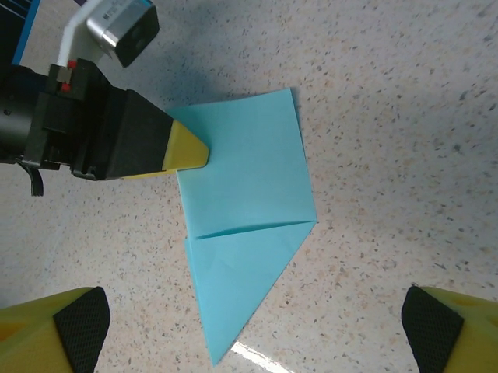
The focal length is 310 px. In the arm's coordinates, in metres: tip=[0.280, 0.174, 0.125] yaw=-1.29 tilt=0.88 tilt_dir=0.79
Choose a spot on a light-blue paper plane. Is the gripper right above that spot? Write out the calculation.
Light-blue paper plane: pixel (250, 210)
Going straight down, the gripper lands at: (349, 287)
Error right in the picture ≈ -0.067 m
Error up in the picture ≈ 0.056 m
Picture right, in the arm's axes = (cos(yaw), sin(yaw)) = (cos(-1.29), sin(-1.29)) = (0.277, -0.961)
Picture up, in the arm's axes = (-sin(yaw), cos(yaw)) = (0.961, 0.277)
Move = error right × picture right + error up × picture up = -0.067 × (0.277, -0.961) + 0.056 × (0.961, 0.277) = (0.035, 0.080) m
New position = tip + move = (0.280, 0.174) + (0.035, 0.080) = (0.315, 0.254) m
Distance to move = √(0.035² + 0.080²) = 0.087 m
Lined up (within 0.02 m)? 0.087 ≥ 0.02, so no
